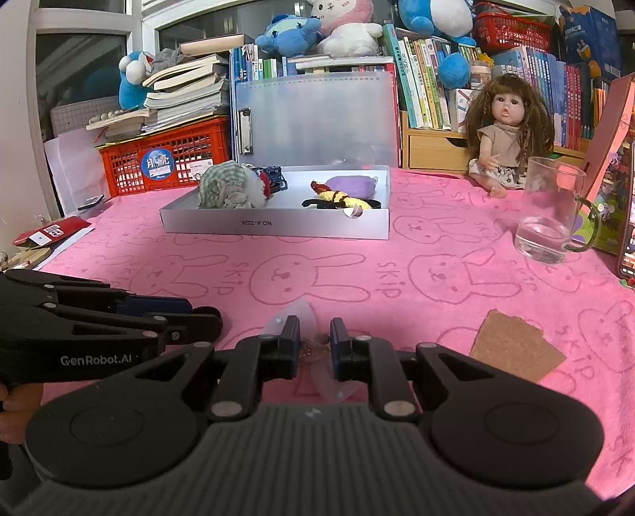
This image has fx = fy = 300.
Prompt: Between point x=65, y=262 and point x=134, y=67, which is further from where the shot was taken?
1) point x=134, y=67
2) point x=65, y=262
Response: 1

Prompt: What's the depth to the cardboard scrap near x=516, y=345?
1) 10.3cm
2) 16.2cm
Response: 2

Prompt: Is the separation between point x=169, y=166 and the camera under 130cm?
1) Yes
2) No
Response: 1

